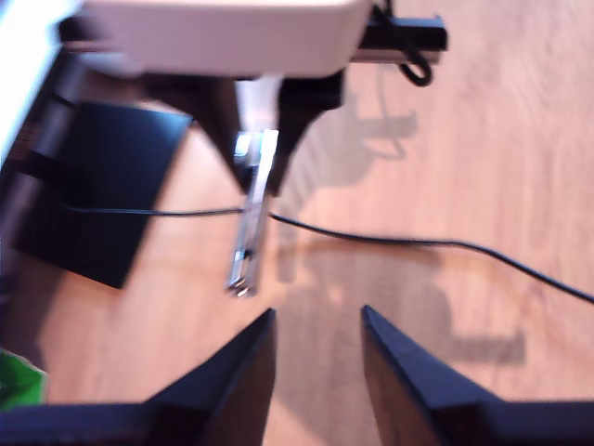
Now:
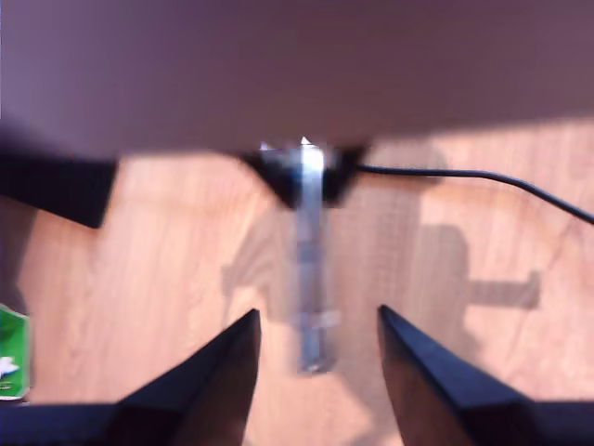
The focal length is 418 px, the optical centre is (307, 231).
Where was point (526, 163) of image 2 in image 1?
[494, 236]
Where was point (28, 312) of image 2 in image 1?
[46, 368]
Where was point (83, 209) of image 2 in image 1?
[108, 270]
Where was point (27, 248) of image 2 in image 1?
[52, 307]
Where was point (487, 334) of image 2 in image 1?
hidden
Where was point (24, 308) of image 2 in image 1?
[43, 363]
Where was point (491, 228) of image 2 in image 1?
[467, 289]
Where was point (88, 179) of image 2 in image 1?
[117, 245]
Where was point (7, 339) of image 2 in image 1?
[23, 394]
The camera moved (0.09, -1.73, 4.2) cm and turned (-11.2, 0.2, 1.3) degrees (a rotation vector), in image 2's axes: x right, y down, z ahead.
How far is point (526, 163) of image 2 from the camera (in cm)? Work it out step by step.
Match in image 1: (494, 236)
Lens distortion: small
Corrected for the turn = (494, 236) rotated by (11.2, -0.2, -1.3) degrees = (495, 149)
Shift in x = 495 - 526 = -31 px
Pixels from centre = 495 - 307 = 188 px
Depth = (focal length * move right - pixels from centre * move ahead) / shift = (418 * 0.09 - 188 * 4.2) / (-31) = (37.62 - 789.6) / (-31) = -751.98 / (-31) = 24.3 cm
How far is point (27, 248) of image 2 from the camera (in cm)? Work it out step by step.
Match in image 1: (52, 307)
Lens distortion: small
Corrected for the turn = (52, 307) rotated by (11.2, -0.2, -1.3) degrees = (55, 230)
Shift in x = 55 - 27 = 28 px
Pixels from centre = 55 - 307 = -252 px
Depth = (focal length * move right - pixels from centre * move ahead) / shift = (418 * 0.09 - (-252) * 4.2) / 28 = (37.62 - (-1058.4)) / 28 = 1096.02 / 28 = 39.1 cm
